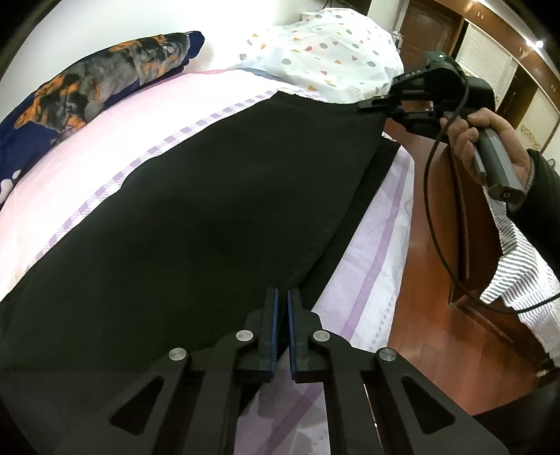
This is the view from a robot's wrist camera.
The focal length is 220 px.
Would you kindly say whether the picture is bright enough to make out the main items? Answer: Yes, the scene is well lit and the main items are easy to make out.
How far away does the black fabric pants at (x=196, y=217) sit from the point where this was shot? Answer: 14.9 cm
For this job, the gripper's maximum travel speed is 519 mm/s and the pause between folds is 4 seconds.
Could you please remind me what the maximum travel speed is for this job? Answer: The maximum travel speed for this job is 519 mm/s.
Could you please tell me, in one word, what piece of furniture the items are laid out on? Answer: Bed
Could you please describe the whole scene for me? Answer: A large piece of black fabric that looks like a pair of pants is spread out on a bed with a light, striped cover, with patterned cushions or pillows along the far side. On the right, a person's hand holds a black gripping tool with a cable, which is grasping the end of the fabric. Dark gripper fingers reach in from the bottom edge, and a reddish-brown floor is visible beside the bed.
